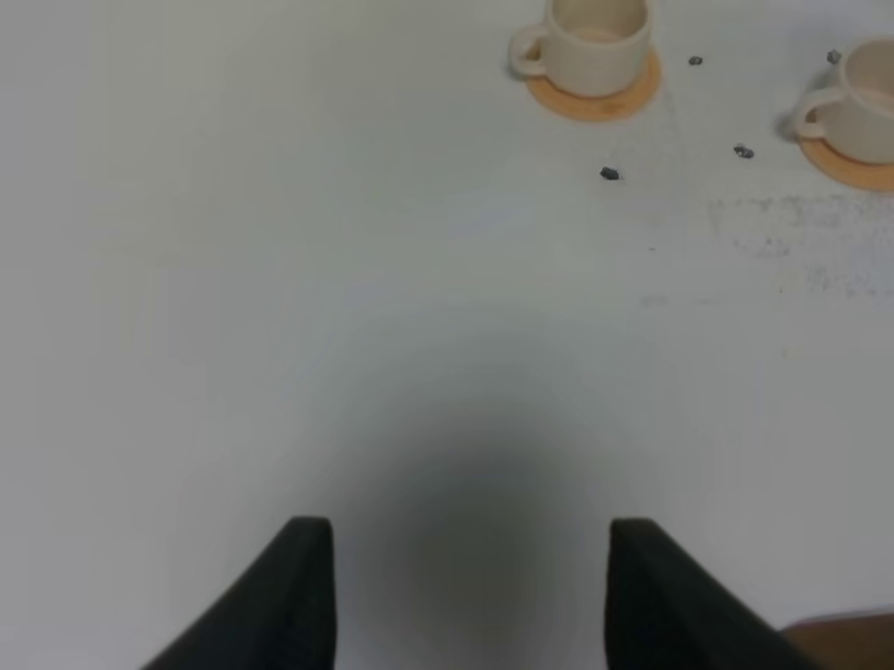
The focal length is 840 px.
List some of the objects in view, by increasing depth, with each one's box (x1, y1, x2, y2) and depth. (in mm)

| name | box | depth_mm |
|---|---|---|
| beige cup | [795, 38, 894, 163] | 409 |
| beige cup | [510, 0, 652, 98] | 429 |
| round orange coaster | [799, 138, 894, 191] | 433 |
| round orange coaster | [527, 47, 662, 121] | 458 |

